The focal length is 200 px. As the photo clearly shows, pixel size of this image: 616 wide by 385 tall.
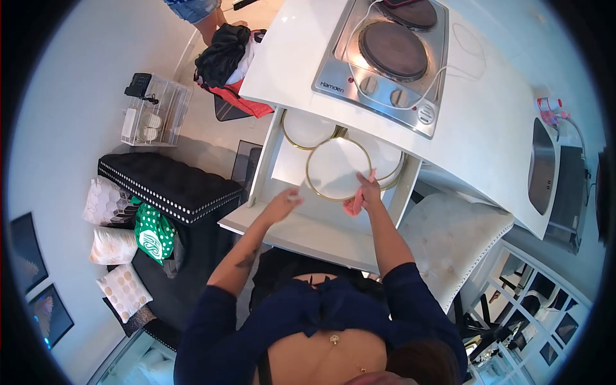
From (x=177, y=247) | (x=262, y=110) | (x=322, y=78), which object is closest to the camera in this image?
(x=322, y=78)

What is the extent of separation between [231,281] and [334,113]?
41.4 cm

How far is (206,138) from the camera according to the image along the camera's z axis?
1254mm

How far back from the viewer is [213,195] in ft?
2.92

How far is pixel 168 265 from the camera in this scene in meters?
0.82

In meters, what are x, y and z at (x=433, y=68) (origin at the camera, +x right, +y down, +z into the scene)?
(0.304, -0.318, 0.336)

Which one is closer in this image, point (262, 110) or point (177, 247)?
point (177, 247)

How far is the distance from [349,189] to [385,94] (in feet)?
1.05

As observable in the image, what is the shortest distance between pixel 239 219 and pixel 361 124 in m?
0.45

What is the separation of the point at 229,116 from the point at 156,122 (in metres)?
0.52

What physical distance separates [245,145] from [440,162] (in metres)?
1.15

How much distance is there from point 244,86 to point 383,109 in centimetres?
30.7

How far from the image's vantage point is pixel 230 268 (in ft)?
1.21

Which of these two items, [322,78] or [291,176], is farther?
[291,176]

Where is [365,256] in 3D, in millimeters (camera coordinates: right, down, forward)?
(176, 188, 591)

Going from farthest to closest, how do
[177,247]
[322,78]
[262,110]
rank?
1. [262,110]
2. [177,247]
3. [322,78]

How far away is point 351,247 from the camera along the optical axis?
621 mm

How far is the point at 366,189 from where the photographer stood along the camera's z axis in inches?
21.72

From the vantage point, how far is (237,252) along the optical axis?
0.40m

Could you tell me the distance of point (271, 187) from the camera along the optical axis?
798 mm

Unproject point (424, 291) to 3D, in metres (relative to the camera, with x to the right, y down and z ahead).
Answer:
(0.210, 0.173, 0.286)

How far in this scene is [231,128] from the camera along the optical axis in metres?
1.23

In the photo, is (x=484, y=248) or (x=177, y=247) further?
(x=177, y=247)
